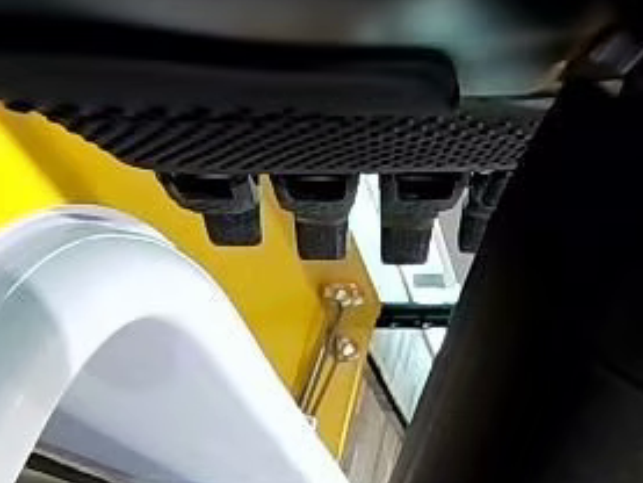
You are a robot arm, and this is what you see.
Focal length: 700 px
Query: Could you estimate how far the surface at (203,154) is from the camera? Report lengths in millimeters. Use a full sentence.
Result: Seen from the camera, the surface at (203,154) lies at a depth of 90 mm.
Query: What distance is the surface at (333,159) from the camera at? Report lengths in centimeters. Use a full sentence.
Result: The surface at (333,159) lies at roughly 8.9 cm from the camera.
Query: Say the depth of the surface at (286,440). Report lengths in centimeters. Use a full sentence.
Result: In this image, the depth of the surface at (286,440) is roughly 26.4 cm.
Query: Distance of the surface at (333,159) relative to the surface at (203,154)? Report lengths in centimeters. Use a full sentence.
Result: From the surface at (203,154) to the surface at (333,159) it is 1.6 cm.
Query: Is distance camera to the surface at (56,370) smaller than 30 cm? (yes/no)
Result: Yes.
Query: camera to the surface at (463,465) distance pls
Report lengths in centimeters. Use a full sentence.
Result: From where the picture was taken, the surface at (463,465) is about 6.5 cm away.
